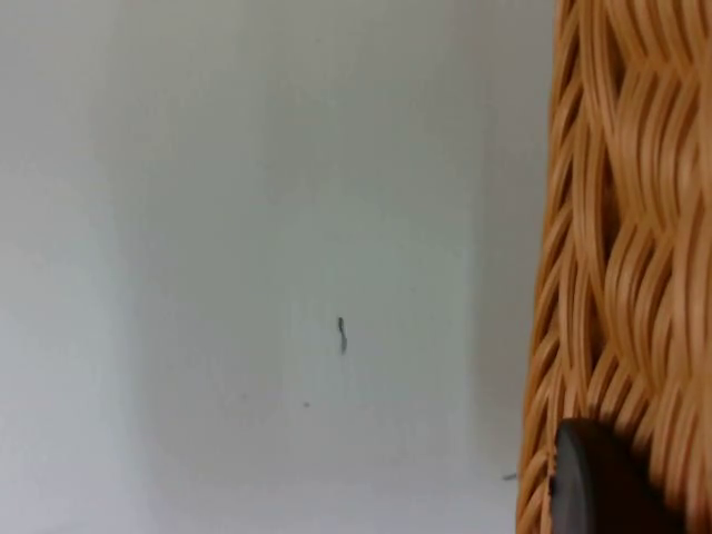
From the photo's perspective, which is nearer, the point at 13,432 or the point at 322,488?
the point at 13,432

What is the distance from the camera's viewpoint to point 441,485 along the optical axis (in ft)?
0.876

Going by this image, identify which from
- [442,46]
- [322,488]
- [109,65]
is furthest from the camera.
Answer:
[322,488]

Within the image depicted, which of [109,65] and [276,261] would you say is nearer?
[109,65]

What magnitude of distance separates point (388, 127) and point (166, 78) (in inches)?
2.77

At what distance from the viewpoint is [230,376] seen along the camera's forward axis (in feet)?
0.751

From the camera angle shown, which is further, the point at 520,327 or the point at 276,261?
the point at 520,327

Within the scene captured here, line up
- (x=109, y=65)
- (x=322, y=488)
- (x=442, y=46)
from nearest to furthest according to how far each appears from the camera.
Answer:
(x=109, y=65) < (x=442, y=46) < (x=322, y=488)

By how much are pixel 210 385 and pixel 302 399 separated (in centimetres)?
3.2

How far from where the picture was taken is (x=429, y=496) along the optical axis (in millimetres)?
267

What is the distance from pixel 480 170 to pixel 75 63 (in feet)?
0.432

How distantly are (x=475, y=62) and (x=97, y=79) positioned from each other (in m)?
0.118

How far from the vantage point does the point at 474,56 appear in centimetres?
22.6

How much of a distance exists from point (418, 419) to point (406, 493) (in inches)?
1.19

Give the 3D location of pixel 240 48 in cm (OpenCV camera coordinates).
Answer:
(-3.6, -6.9, 20.5)

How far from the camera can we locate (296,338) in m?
0.233

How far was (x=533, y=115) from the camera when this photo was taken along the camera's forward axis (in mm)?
239

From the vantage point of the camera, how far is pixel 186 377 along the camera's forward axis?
0.224 m

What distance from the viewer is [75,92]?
194 millimetres

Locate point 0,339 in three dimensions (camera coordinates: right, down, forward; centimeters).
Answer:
(-10.6, 1.8, 20.4)

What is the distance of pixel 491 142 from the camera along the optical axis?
0.236m

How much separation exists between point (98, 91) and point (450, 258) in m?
0.125

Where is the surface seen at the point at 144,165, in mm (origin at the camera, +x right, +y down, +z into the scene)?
(-64, -34, 204)
